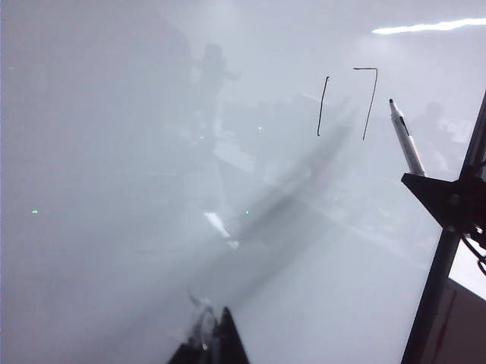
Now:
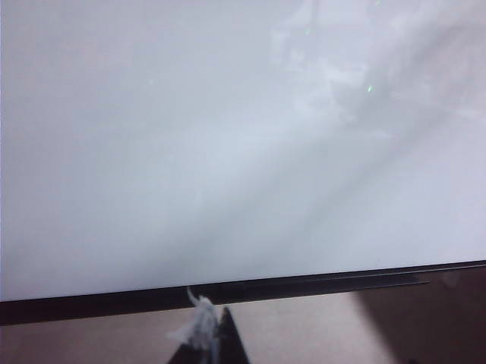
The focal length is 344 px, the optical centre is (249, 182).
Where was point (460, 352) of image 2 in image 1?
out of view
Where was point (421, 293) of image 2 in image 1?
out of view
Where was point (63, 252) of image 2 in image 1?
out of view
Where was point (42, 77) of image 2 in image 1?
out of view
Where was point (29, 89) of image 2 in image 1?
out of view
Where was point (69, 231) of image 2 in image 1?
out of view
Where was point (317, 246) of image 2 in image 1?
out of view
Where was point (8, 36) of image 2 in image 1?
out of view
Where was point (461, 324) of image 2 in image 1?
out of view
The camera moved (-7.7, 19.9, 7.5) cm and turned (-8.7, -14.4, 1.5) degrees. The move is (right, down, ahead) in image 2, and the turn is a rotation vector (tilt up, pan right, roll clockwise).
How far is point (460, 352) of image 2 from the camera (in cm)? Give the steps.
Match in image 1: out of view, so can't triangulate
Estimated depth ≈ 123.9 cm
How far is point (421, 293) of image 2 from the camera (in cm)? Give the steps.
Match in image 1: out of view, so can't triangulate
Estimated depth ≈ 151.4 cm
